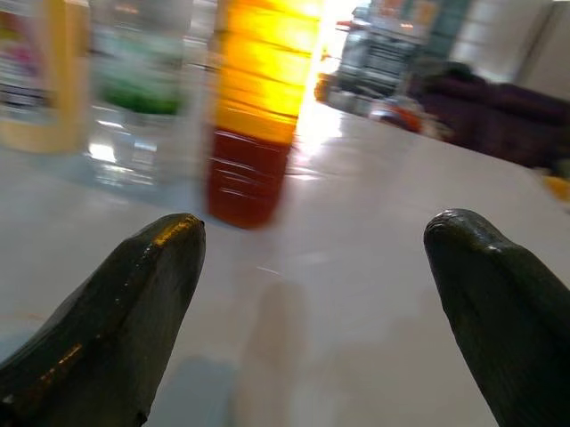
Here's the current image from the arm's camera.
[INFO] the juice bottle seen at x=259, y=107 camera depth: 19 cm
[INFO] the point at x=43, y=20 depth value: 21 cm
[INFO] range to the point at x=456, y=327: 9 cm
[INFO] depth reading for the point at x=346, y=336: 17 cm
